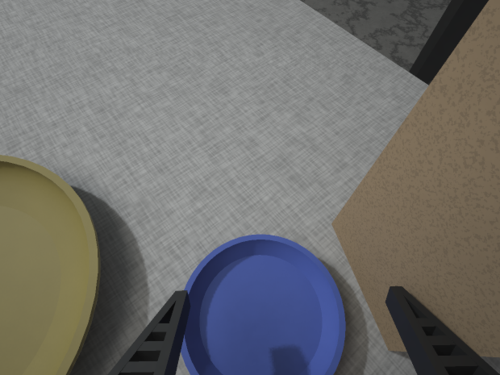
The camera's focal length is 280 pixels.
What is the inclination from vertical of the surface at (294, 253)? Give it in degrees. 32°
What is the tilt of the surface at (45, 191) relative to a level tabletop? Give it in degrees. 32°
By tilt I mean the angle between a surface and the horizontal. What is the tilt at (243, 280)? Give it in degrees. 0°
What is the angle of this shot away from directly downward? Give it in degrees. 29°
